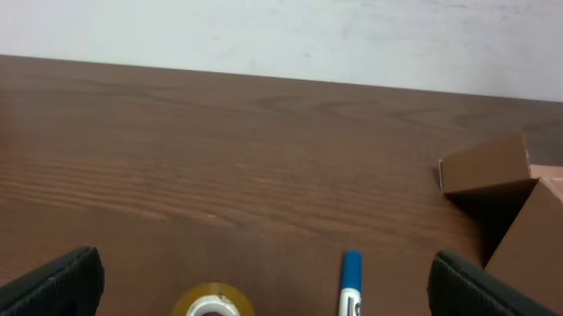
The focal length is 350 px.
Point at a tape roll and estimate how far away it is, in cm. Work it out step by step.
Position in the image: (218, 298)
Opposite edges: (174, 310), (252, 310)
Span in pixels = 252 - 174 = 78 px
Physical span: about 5.2 cm
Distance from the camera = focal length * physical span / span in pixels = 350 * 5.2 / 78 = 23.3 cm
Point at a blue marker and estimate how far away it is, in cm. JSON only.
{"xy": [349, 298], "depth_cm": 24.7}
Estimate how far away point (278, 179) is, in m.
0.378
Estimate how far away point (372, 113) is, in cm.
51.3
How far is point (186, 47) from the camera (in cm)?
58.8
